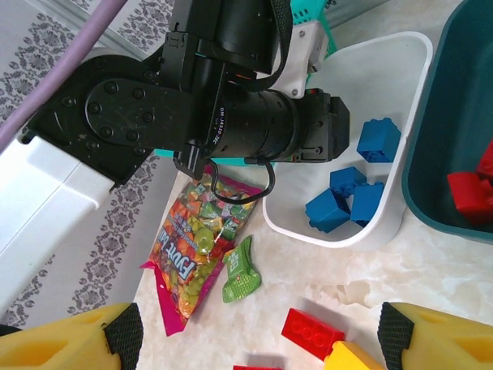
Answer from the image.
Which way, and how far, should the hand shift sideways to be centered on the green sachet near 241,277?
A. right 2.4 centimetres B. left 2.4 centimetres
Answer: B.
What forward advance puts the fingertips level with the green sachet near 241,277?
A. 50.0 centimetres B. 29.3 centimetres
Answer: B.
